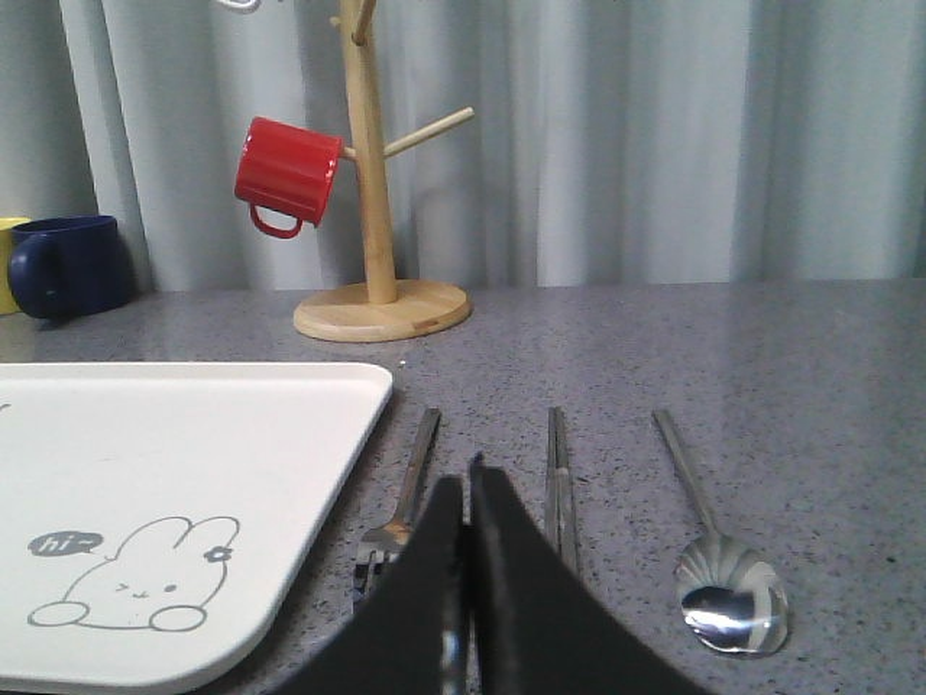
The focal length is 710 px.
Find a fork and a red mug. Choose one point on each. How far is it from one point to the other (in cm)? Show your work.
Fork: at (381, 546), depth ≈ 26.4 cm
Red mug: at (287, 165), depth ≈ 51.9 cm
Difference in the image plane ≈ 22.1 cm
Depth difference = 51.9 − 26.4 = 25.5 cm
Total distance = √(difference in the image plane² + depth difference²) = √(22.1² + 25.5²) = 33.7 cm
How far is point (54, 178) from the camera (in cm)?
71.6
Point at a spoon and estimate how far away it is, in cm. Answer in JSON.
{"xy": [731, 592], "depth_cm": 25.0}
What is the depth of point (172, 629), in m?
0.255
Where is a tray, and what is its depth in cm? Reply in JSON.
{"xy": [168, 491], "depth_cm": 34.6}
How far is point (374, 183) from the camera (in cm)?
56.8
